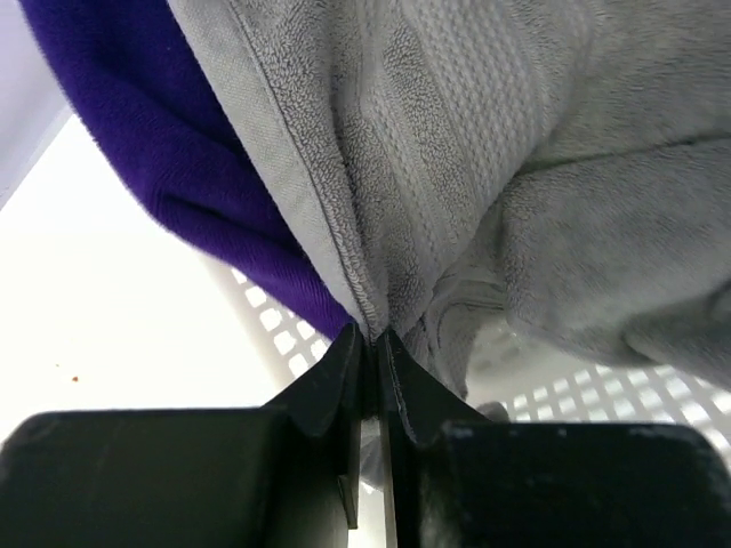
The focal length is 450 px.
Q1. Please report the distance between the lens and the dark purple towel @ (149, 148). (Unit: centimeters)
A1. roughly 14.5 cm

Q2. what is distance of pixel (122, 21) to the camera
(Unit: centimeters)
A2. roughly 15.3 cm

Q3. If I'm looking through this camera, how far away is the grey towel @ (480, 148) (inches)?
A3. roughly 5.7 in

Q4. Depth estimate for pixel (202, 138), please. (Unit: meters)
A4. roughly 0.153 m

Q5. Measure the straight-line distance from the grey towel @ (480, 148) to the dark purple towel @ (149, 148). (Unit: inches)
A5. roughly 4.2 in

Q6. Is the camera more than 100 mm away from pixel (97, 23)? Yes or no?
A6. yes

